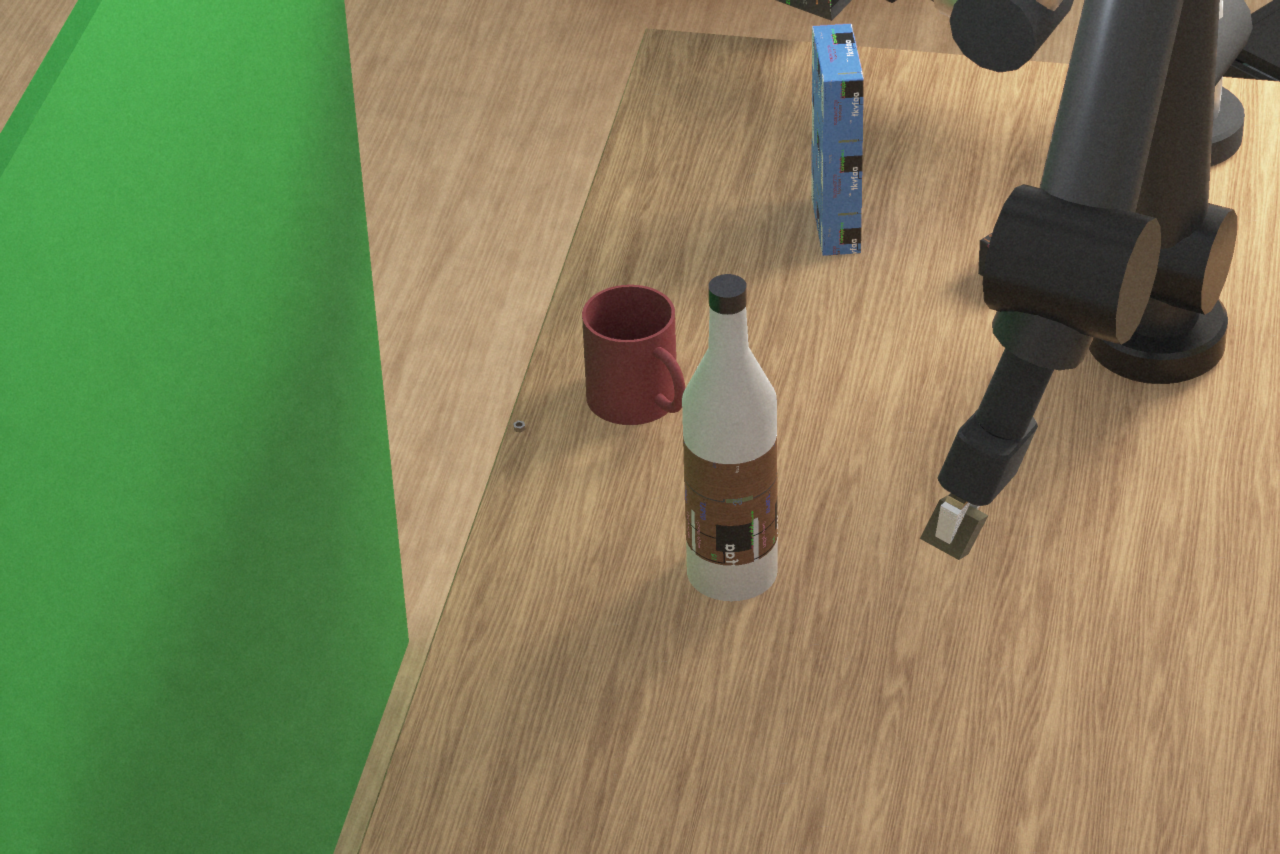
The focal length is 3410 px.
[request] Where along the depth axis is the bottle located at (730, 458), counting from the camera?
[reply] Measured from the camera, the bottle located at (730, 458) is 2.73m away.
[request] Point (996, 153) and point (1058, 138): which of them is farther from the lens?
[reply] Out of point (996, 153) and point (1058, 138), the one further from the camera is point (996, 153).
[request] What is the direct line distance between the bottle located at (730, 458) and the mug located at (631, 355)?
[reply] In the real scene, the bottle located at (730, 458) and the mug located at (631, 355) are separated by 0.26m, point to point.
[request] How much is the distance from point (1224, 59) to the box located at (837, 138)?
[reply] Point (1224, 59) and the box located at (837, 138) are 0.39m apart.
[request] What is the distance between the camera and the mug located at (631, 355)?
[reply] The distance from the camera to the mug located at (631, 355) is 2.95m.
